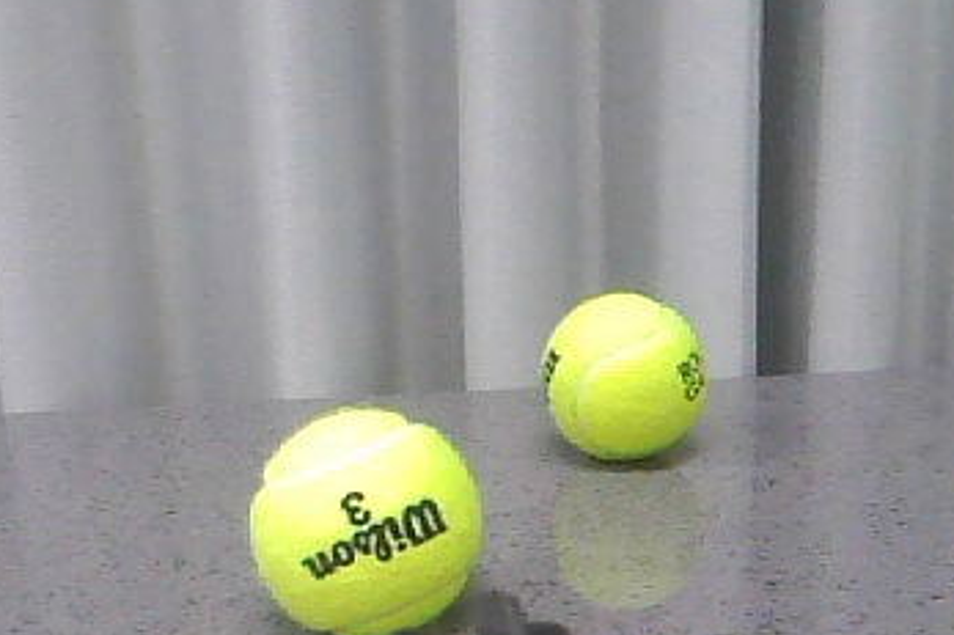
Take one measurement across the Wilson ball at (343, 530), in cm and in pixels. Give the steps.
True size ≈ 6.7 cm
Opposite edges: (256, 563), (475, 481)
Size in the image = √((475 - 256)² + (563 - 481)²) = 234 px
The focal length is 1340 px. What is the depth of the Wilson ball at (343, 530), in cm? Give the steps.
Depth = focal length · true size / size in the image = 1340 · 6.7 / 234 = 38.4 cm
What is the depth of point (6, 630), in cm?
42.4
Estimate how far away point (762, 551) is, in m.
0.46
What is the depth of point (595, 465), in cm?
55.6
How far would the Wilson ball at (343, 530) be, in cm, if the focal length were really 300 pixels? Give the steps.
Depth = focal length · true size / size in the image = 300 · 6.7 / 234 = 8.6 cm
